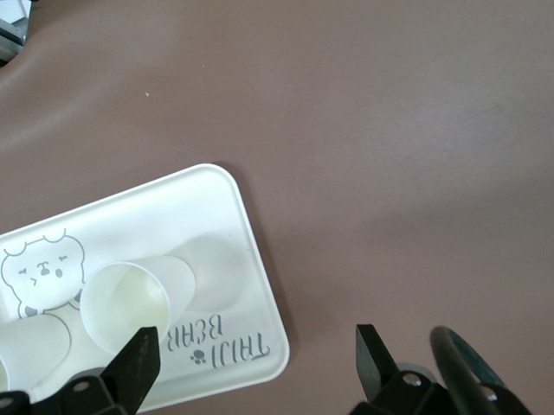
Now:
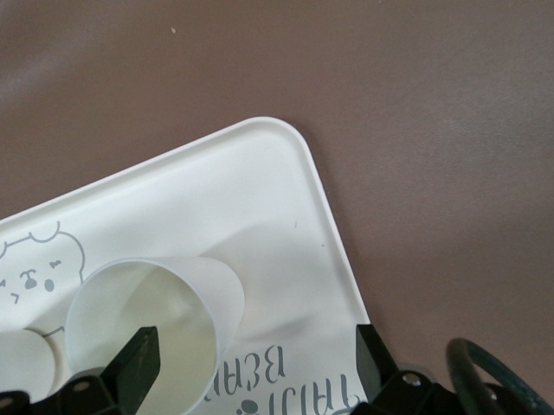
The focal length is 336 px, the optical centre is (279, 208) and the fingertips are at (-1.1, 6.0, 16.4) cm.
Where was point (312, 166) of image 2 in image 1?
[240, 199]
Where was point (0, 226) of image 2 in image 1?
[22, 230]
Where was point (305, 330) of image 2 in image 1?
[235, 304]
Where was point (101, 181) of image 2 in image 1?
[96, 203]
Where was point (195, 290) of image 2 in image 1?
[162, 282]
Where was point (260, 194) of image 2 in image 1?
[206, 215]
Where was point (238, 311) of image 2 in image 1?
[191, 291]
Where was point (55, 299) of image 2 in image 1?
[63, 283]
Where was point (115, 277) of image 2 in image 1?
[108, 272]
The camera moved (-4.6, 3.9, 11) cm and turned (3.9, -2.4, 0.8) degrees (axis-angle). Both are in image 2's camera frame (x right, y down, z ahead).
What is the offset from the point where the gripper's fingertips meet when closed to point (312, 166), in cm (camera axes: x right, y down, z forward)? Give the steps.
Same point in image 1: (240, 199)
Lens distortion: small
Corrected for the turn = (240, 199) rotated by (-3.9, 2.4, -0.8) degrees = (254, 222)
Disparity in x = 254 - 312 = -58 px
Pixels from centre = 254 - 279 = -25 px
Depth = (focal length * move right - pixels from centre * move ahead) / disparity = (336 * (-4.6) - (-25) * 11) / (-58) = (-1545.6 - (-275)) / (-58) = -1270.6 / (-58) = 21.9 cm
Right of the camera = (x - centre x) * depth / focal length = (312 - 279) * 21.9 / 336 = 2.2 cm
Down from the camera = (y - centre y) * depth / focal length = (166 - 208) * 21.9 / 336 = -2.7 cm
Offset = (right, down, depth) - fingertips = (2.2, -2.7, 21.9) - (-1.1, 6.0, 16.4) = (3.3, -8.7, 5.5) cm
Between the fingers? no
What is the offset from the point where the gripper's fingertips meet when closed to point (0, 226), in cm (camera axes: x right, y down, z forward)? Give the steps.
Same point in image 1: (22, 230)
Lens distortion: small
Corrected for the turn = (22, 230) rotated by (-3.9, 2.4, -0.8) degrees = (42, 256)
Disparity in x = 42 - 0 = 42 px
Pixels from centre = 42 - 279 = -237 px
Depth = (focal length * move right - pixels from centre * move ahead) / disparity = (336 * (-4.6) - (-237) * 11) / 42 = (-1545.6 - (-2607)) / 42 = 1061.4 / 42 = 25.3 cm
Right of the camera: about -21.3 cm
Down from the camera: about 1.3 cm
Offset = (right, down, depth) - fingertips = (-21.3, 1.3, 25.3) - (-1.1, 6.0, 16.4) = (-20.2, -4.7, 8.9) cm
Between the fingers? no
